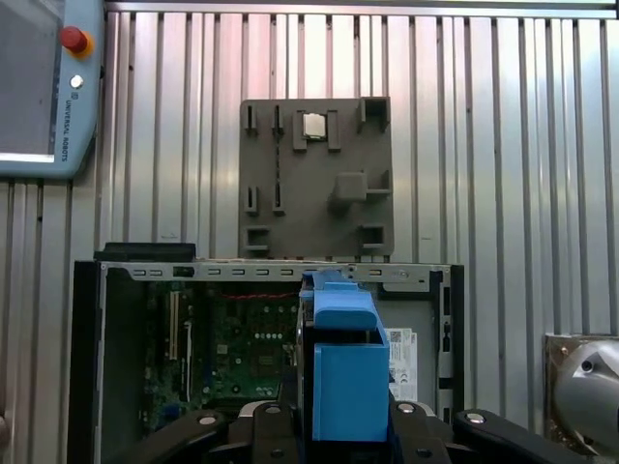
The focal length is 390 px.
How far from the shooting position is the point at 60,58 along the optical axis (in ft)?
1.646

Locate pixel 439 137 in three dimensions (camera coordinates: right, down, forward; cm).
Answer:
(18.7, -14.0, 54.1)

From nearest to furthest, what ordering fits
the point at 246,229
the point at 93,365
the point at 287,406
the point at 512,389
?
the point at 287,406 → the point at 93,365 → the point at 246,229 → the point at 512,389

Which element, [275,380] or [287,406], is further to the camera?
[275,380]

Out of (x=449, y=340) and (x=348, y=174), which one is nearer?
(x=449, y=340)

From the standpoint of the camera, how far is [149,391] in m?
0.495

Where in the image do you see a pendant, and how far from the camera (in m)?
[40,87], 0.502 m

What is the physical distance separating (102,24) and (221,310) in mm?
415

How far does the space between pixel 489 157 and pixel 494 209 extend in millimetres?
74

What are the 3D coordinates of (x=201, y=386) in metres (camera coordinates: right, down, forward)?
(-0.136, 0.193, 0.491)

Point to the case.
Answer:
(125, 367)

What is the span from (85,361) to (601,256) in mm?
649

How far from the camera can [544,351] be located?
0.525m

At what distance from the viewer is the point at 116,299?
1.262 feet

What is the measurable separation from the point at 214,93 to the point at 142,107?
0.102 metres

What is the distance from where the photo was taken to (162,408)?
493mm

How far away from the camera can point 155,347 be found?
496mm

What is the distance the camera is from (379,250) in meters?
0.522

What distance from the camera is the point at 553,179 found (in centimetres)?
54.0
